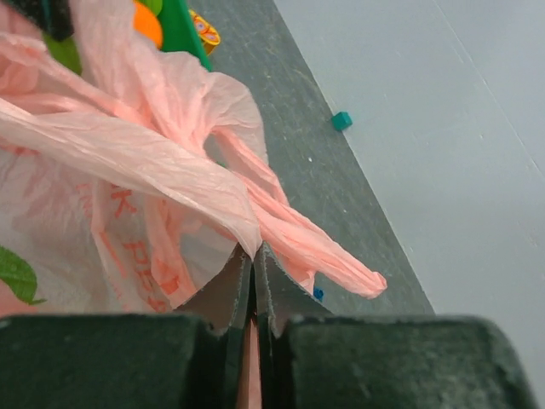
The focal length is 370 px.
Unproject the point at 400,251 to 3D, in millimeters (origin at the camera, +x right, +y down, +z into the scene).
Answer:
(226, 84, 659)

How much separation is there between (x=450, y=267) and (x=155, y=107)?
0.617 m

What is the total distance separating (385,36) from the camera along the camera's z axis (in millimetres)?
640

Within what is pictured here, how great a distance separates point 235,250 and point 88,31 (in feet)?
0.355

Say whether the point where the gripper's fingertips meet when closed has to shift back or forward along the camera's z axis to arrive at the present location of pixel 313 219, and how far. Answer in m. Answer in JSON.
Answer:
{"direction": "forward", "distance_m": 0.373}

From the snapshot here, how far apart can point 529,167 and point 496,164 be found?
0.042 metres

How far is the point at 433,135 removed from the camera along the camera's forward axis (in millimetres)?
617

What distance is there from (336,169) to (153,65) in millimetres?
508

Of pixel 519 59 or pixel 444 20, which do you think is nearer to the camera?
pixel 519 59

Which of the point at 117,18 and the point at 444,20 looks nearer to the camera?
the point at 117,18

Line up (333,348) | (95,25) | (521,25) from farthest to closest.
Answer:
(521,25), (95,25), (333,348)

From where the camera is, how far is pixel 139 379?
30mm

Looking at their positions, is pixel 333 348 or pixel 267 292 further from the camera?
pixel 267 292

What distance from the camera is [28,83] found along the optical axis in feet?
0.436

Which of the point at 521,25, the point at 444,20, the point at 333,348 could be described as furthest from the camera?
the point at 444,20

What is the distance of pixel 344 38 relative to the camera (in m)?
0.683

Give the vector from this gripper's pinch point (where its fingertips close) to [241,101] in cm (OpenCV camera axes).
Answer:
(-0.7, -6.7, 2.6)

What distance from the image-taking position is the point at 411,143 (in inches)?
25.18

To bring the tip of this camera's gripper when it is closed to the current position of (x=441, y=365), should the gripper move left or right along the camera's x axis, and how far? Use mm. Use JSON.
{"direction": "right", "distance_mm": 22}

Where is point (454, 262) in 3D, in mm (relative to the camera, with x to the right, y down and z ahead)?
(303, 98, 625)

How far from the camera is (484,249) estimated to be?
594 millimetres

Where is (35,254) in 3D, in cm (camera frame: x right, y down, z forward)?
(-12.5, 2.6, 18.8)

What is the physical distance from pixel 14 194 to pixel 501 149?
612mm

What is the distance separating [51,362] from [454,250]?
676 mm

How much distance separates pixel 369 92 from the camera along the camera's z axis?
67.0 centimetres

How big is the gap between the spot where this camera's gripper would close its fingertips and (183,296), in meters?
0.047

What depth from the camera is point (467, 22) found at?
1.846 ft
